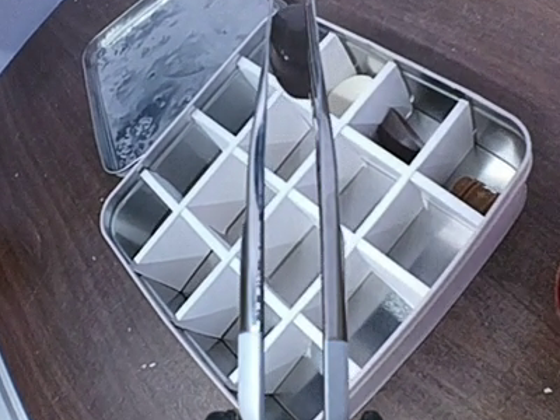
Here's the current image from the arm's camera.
* **the divided tin at [448, 279] depth (centimeters):** 19.0
* **the dark chocolate at [290, 58] z-depth (centimeters):** 13.0
* **line length the dark chocolate at [290, 58] to the point at [373, 199] (centimeters):** 15.1
* **distance camera to the point at [373, 199] (centimeters):** 26.8
* **the point at [522, 3] distance to camera (centimeters):** 27.4
* **closer to viewer the point at [60, 199] vs the point at [174, 249]:** point at [174, 249]
* **camera depth of the point at [240, 143] (centimeters):** 26.1
* **viewer distance to the point at [492, 336] (centimeters):** 21.9
